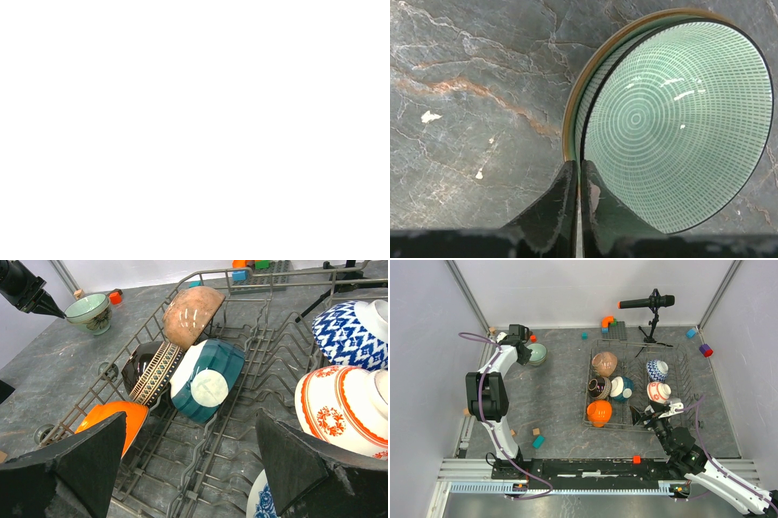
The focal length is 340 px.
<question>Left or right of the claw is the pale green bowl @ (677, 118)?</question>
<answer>right</answer>
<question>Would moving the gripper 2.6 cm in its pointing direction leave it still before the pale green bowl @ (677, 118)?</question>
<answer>yes</answer>
